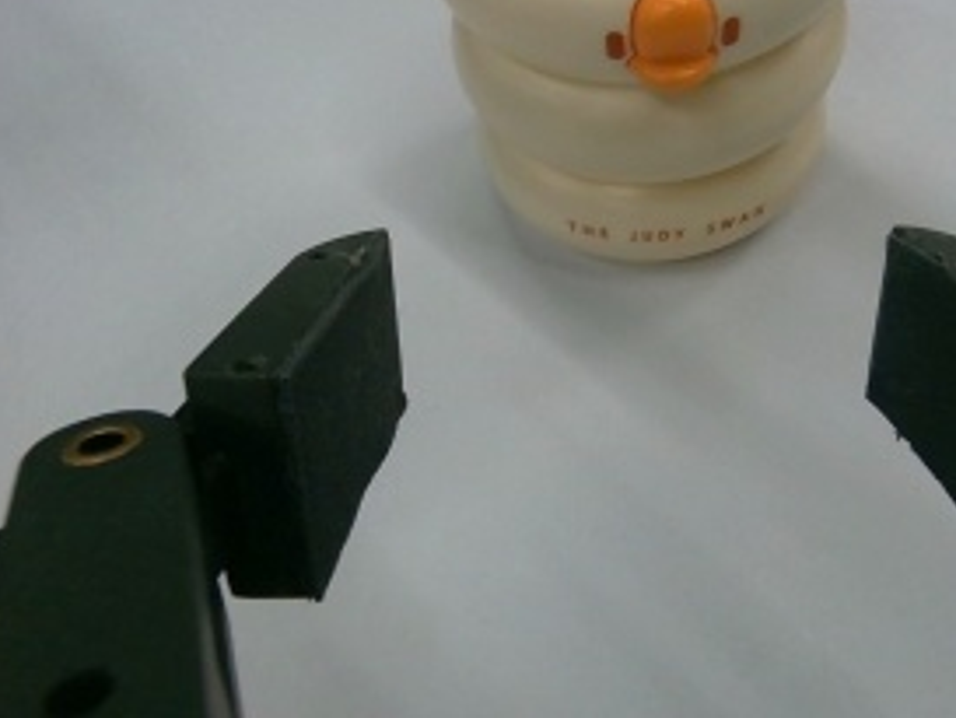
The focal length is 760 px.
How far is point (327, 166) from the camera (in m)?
0.255
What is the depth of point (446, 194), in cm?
24.4
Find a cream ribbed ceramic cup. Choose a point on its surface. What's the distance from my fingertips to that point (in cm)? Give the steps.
Where the fingertips would meet: at (643, 341), depth ≈ 11.2 cm
Cream ribbed ceramic cup: at (649, 36), depth ≈ 14.8 cm
Forward = object depth - fingertip depth = 14.8 - 11.2 = 3.6 cm
Right of the fingertips ≈ 0.4 cm
Down from the fingertips ≈ -5.7 cm
Distance = √(forward² + right² + down²) = √(3.6² + 0.4² + (-5.7)²) = 6.8 cm
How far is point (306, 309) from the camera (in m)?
0.081
